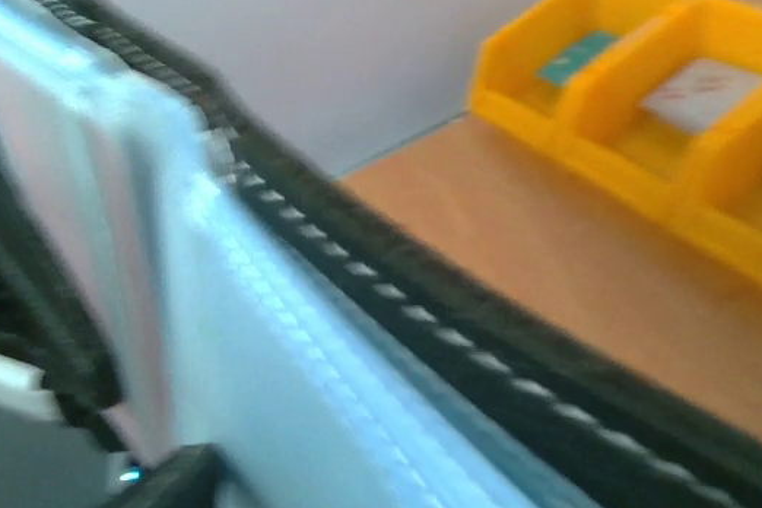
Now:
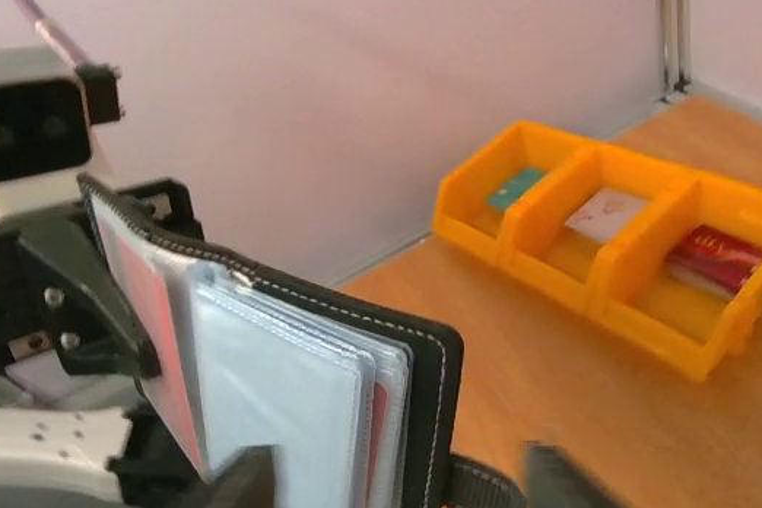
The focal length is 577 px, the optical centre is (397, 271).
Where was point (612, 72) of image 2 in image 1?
out of view
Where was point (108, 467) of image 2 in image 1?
[34, 386]
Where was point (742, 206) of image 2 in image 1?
out of view
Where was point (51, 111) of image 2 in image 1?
moved
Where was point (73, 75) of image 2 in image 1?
moved
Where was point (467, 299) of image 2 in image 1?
[507, 196]
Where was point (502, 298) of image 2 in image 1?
[552, 197]
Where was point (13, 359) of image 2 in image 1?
moved
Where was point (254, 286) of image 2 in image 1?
moved
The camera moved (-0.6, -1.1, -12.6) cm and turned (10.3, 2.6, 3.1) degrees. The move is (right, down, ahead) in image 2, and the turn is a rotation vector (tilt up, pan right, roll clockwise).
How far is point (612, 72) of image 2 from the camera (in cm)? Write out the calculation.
Match in image 1: out of view, so can't triangulate
Depth ≈ 79.4 cm
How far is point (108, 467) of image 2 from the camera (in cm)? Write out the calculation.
Match in image 1: (34, 386)
Lens distortion: small
Corrected for the turn = (34, 386) rotated by (-10.3, -2.6, -3.1) degrees = (-16, 527)
Parallax in x = -16 - 108 = -124 px
Pixels from centre = -16 - 397 = -413 px
Depth = (focal length × move right - pixels from centre × move ahead) / parallax = (577 × (-0.6) - (-413) × (-12.6)) / (-124) = (-346.2 - 5203.8) / (-124) = -5550 / (-124) = 44.8 cm
